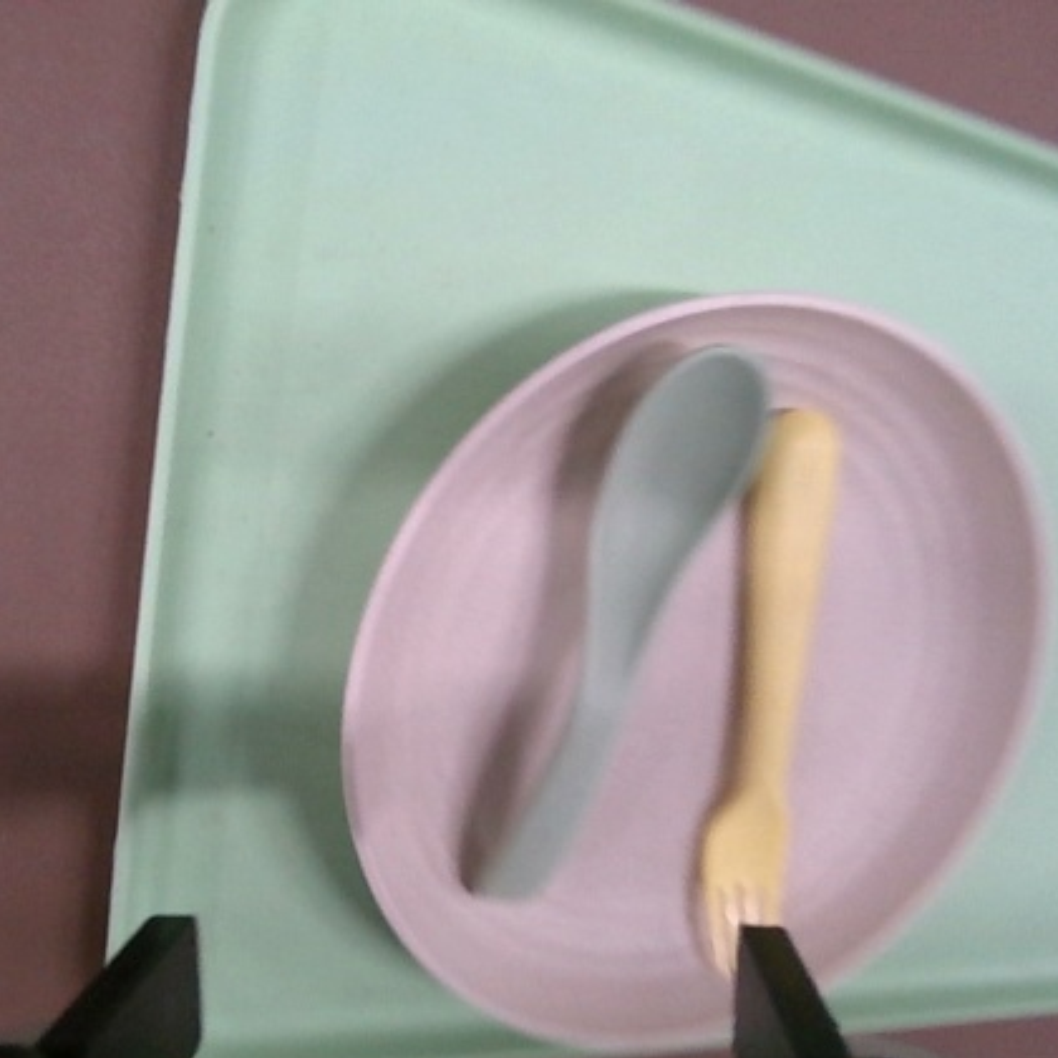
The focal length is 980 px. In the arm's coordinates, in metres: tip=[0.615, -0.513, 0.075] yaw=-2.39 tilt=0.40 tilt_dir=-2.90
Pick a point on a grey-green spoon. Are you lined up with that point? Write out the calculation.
Grey-green spoon: at (628, 608)
Where the gripper would land: (391, 830)
Offset right in the picture ~ 0.058 m
Offset up in the picture ~ 0.044 m
Picture right, in the arm's axes = (cos(yaw), sin(yaw)) = (cos(-2.39), sin(-2.39)) = (-0.731, -0.683)
Picture up, in the arm's axes = (-sin(yaw), cos(yaw)) = (0.683, -0.731)
Move = offset right * picture right + offset up * picture up = 0.058 * (-0.731, -0.683) + 0.044 * (0.683, -0.731) = (-0.012, -0.072) m
Goal = tip + move = (0.615, -0.513) + (-0.012, -0.072) = (0.603, -0.585) m
Distance to move = sqrt((-0.012)**2 + (-0.072)**2) = 0.073 m
Lined up (within 0.02 m)? 0.073 >= 0.02, so no
